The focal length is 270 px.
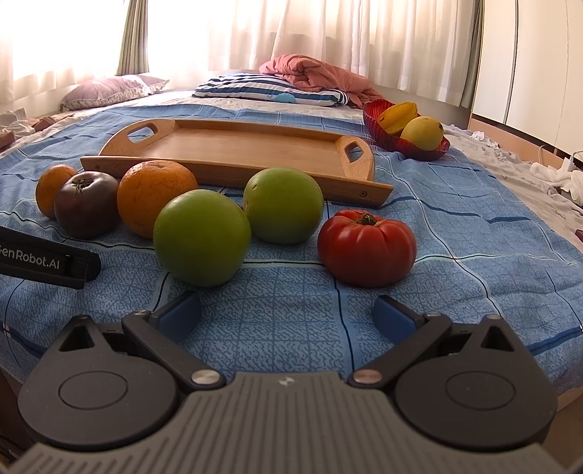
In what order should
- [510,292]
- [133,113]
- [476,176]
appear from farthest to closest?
[133,113]
[476,176]
[510,292]

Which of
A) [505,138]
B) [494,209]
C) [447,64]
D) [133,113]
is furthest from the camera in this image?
[447,64]

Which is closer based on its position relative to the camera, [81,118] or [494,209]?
[494,209]

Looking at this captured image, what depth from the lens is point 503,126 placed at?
109.3 centimetres

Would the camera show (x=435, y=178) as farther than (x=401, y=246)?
Yes

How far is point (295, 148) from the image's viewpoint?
428mm

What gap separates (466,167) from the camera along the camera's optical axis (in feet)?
1.593

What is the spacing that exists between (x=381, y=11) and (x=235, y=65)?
1.040 m

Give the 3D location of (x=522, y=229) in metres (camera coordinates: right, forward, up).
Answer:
(0.321, 0.286, 0.008)

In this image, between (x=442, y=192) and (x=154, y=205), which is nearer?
(x=154, y=205)

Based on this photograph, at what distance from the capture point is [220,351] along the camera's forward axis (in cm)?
12.1

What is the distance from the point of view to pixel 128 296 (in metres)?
0.144

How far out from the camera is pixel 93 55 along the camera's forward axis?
3.507 ft

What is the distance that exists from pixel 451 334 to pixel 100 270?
200 mm

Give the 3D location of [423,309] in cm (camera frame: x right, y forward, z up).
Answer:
(8.0, 15.1, -4.4)

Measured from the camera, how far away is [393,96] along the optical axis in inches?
62.51

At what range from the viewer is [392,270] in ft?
0.528

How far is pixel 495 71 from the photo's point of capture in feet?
3.478

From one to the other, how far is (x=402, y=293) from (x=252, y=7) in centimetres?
191.8

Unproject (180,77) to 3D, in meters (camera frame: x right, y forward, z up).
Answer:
(-0.764, 1.565, 1.091)

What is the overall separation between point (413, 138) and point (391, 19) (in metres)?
1.487

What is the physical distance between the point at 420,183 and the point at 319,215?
230 mm

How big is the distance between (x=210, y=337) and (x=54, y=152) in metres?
0.515
